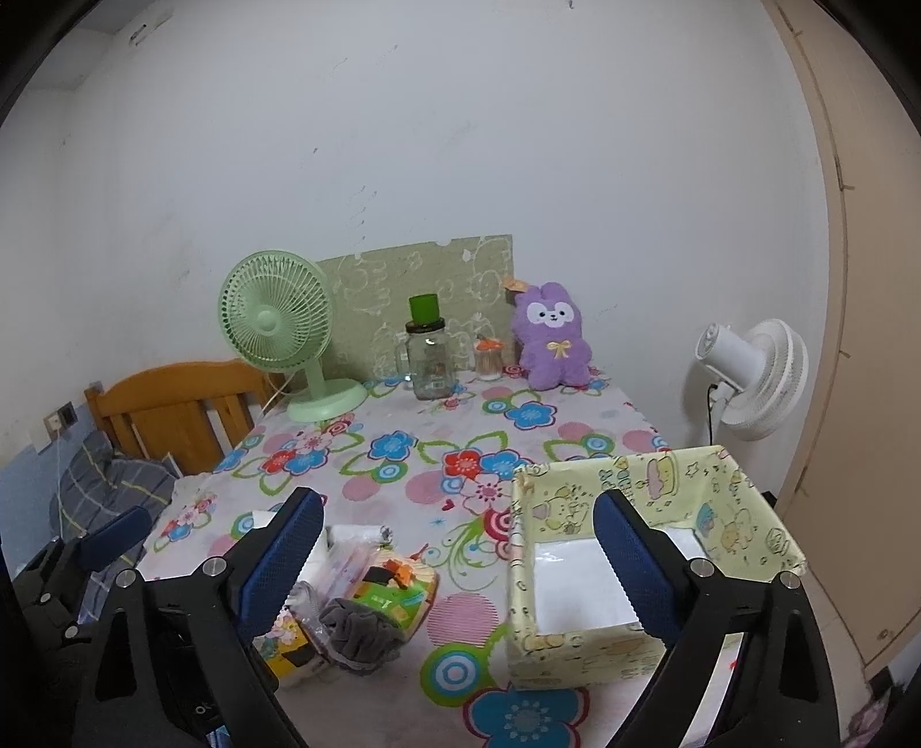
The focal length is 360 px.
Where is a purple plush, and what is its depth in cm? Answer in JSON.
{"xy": [553, 339], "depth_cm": 62.1}
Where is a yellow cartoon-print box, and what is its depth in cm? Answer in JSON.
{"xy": [576, 649], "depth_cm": 13.2}
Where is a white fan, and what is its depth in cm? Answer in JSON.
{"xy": [748, 373], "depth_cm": 56.7}
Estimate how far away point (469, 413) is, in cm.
58.6
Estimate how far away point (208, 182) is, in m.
0.585
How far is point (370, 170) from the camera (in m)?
0.607
